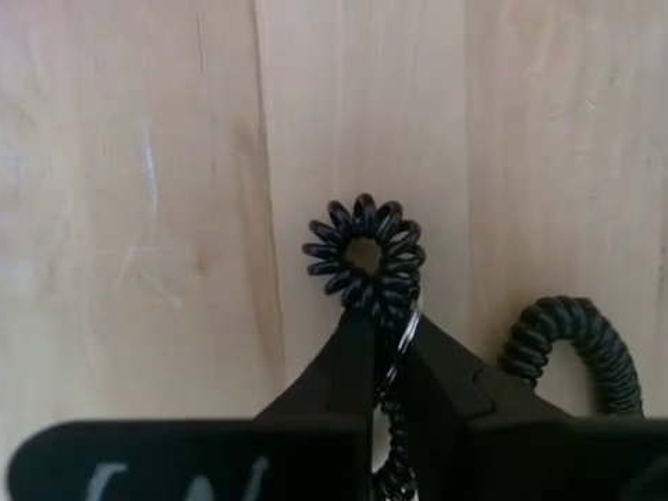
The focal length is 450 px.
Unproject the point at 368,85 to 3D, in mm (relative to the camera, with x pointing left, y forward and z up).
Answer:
(-7, 86, 32)

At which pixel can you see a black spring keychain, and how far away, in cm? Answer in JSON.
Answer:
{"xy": [363, 256], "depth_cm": 9.6}

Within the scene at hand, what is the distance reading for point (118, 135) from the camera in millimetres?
91

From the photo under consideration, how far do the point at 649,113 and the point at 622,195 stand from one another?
0.052ft

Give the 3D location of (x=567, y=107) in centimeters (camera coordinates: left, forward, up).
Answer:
(-4.4, 8.3, 2.7)

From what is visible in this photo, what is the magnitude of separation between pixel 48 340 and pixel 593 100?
0.405 feet

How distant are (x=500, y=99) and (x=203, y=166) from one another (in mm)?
58

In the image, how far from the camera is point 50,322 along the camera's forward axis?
0.100 meters

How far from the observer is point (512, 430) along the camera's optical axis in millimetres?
47

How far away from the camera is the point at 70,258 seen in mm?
97

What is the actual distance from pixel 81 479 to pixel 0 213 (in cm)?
8.1

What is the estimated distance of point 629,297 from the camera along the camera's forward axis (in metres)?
0.091

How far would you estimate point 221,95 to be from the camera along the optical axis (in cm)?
8.7

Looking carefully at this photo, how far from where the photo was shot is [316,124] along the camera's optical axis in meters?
0.088

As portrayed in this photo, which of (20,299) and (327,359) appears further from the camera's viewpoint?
(20,299)

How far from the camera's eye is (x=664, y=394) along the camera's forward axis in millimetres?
96

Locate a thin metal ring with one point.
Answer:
[407,334]
